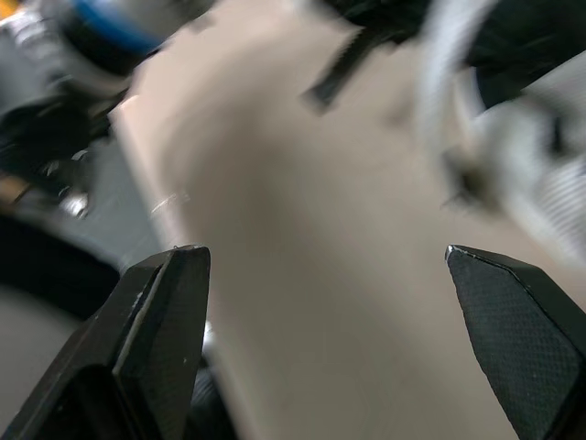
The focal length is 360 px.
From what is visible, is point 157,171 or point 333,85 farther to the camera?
point 157,171

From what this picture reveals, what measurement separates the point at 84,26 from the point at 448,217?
0.691 feet

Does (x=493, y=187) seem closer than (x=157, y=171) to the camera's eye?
Yes

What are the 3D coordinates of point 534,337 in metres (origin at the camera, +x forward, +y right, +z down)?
(0.065, 0.044, 0.022)

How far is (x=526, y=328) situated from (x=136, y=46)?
0.224 metres

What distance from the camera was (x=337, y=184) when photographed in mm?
197

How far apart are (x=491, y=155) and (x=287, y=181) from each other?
0.369 ft

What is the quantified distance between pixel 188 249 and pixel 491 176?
0.129 m

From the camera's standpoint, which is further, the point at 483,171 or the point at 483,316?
the point at 483,171

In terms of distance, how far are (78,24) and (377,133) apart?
17.2cm

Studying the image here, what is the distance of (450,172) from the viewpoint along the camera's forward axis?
162 millimetres

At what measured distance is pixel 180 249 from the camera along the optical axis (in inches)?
3.27

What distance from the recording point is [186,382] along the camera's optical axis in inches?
2.91

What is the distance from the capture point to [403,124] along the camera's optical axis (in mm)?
187

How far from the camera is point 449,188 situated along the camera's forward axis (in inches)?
6.27

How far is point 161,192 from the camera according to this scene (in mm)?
294

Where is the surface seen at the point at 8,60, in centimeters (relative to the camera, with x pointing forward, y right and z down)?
(19.8, -16.1, -9.1)

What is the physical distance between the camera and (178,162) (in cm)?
29.7

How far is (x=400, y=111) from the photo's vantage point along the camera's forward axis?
0.625 feet

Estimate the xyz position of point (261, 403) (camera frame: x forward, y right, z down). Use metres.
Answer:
(0.172, -0.016, 0.088)

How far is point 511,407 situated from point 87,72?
245mm

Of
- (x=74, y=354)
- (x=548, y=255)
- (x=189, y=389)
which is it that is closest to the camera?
(x=74, y=354)

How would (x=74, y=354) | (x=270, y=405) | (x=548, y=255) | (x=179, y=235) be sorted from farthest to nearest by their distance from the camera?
(x=179, y=235) > (x=270, y=405) > (x=548, y=255) > (x=74, y=354)
